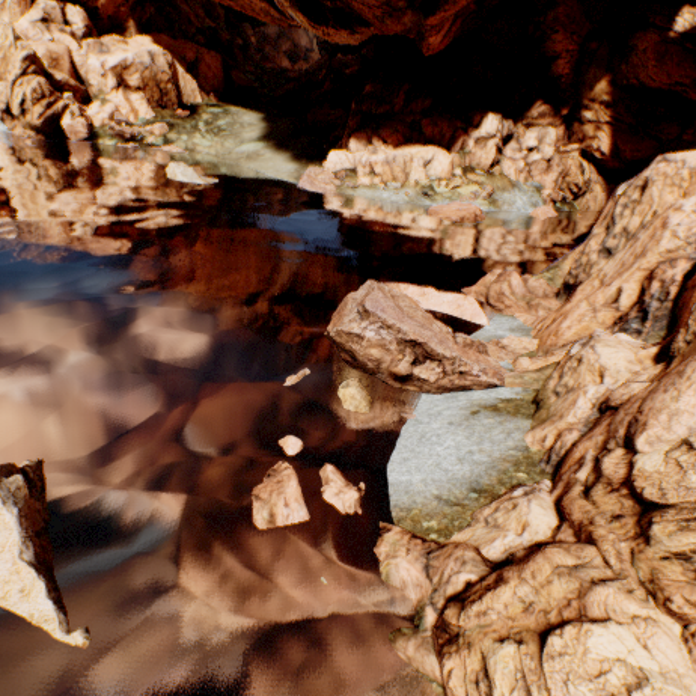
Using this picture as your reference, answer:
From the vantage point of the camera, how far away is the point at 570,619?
6.00 meters

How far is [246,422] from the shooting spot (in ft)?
38.5

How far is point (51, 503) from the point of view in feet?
28.7

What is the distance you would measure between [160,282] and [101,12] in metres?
52.6

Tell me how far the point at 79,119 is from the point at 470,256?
39.0 metres

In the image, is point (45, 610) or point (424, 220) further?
point (424, 220)

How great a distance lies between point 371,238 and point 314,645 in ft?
78.9

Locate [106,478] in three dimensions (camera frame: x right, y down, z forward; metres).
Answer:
(-4.96, 2.68, 9.48)

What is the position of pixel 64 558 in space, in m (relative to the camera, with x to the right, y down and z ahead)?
(-4.86, 3.60, 7.79)

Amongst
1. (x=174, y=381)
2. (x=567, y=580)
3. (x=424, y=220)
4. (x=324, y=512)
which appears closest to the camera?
(x=567, y=580)

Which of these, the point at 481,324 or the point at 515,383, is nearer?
the point at 515,383

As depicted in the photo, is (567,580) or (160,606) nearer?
(567,580)

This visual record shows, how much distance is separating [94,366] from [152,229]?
1358 centimetres

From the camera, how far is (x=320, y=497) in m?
9.82

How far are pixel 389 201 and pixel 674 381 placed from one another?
33.2m

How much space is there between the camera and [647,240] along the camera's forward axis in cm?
1557

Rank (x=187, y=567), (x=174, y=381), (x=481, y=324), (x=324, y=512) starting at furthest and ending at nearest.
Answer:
1. (x=481, y=324)
2. (x=174, y=381)
3. (x=324, y=512)
4. (x=187, y=567)

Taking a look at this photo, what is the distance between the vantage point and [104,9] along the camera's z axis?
54.2 metres

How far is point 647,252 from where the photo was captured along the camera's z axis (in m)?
14.8

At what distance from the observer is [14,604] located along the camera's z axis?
6926mm

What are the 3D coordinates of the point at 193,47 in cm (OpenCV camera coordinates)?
(-1797, -3445, 5768)

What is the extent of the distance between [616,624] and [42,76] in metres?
56.3

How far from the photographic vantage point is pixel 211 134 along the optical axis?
51800mm
